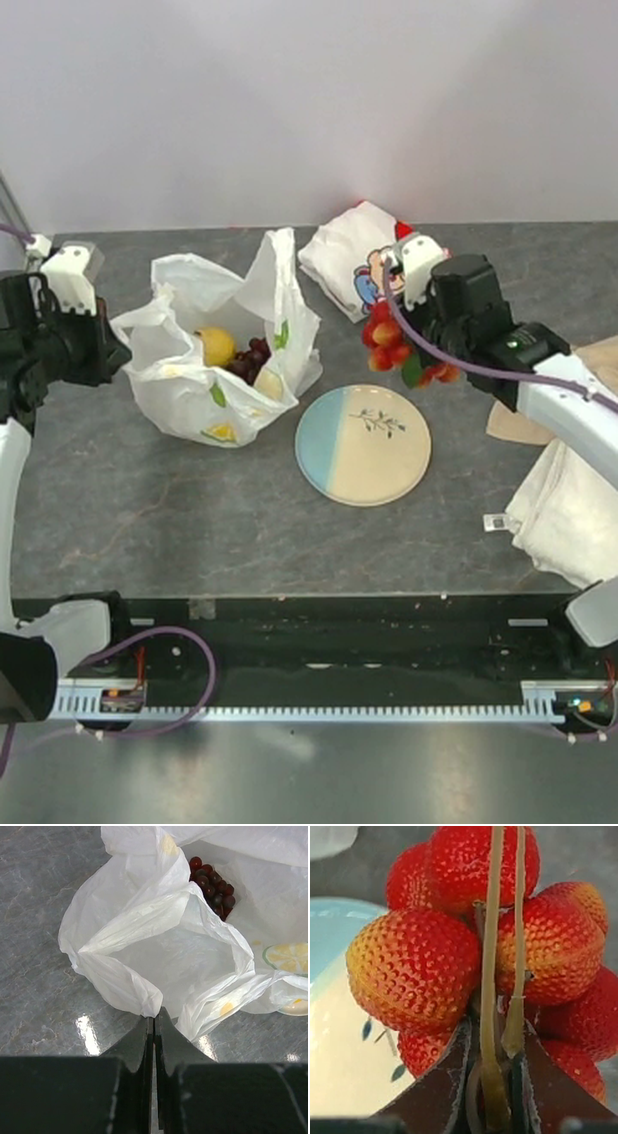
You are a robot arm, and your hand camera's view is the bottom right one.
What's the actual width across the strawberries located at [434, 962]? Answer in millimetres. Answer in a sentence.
Edge to edge, the strawberries located at [434, 962] spans 37 millimetres.
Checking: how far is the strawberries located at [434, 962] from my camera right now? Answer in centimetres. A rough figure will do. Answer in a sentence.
The distance between the lens and the strawberries located at [434, 962] is 13 centimetres.
